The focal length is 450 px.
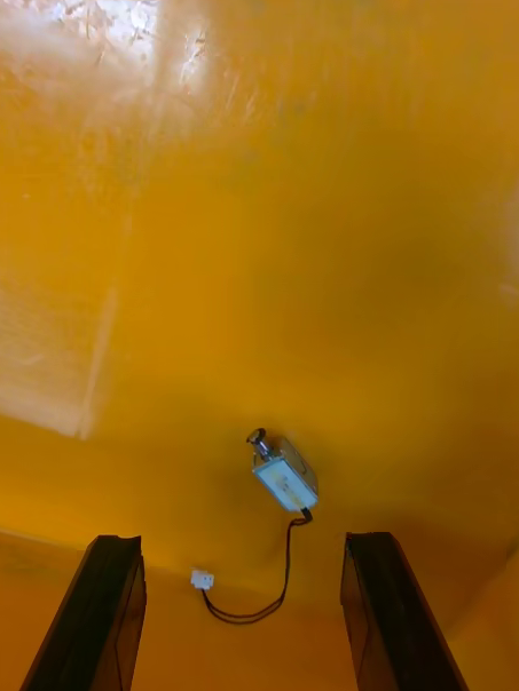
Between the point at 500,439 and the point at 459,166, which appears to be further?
the point at 500,439

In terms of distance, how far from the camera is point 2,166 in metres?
0.10

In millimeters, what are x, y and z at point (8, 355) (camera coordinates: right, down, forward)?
(-70, 3, 123)

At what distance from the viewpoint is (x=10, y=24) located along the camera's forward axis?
9.0 cm

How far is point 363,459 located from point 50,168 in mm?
118

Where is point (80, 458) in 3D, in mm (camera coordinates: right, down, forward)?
(-56, 35, 139)

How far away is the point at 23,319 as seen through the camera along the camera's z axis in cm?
11.9

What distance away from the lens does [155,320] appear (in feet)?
0.39

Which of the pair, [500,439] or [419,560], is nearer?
[500,439]

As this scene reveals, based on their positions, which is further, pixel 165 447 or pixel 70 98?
pixel 165 447

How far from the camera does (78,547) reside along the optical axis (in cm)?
15.6

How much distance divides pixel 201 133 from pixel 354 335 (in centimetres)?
6.4

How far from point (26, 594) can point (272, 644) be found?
0.09 metres

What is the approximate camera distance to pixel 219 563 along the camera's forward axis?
0.524ft

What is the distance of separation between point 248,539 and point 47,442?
0.07 metres

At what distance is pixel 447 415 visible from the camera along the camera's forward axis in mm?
134

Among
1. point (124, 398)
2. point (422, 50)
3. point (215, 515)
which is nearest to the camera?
point (422, 50)

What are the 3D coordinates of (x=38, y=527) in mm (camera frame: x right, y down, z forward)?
(-75, 62, 151)

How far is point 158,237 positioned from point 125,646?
0.09 meters

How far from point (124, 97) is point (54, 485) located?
0.12 m

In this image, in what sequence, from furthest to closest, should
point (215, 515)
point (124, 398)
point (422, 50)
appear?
point (215, 515), point (124, 398), point (422, 50)

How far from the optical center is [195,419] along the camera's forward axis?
133mm

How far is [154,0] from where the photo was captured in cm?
8.9
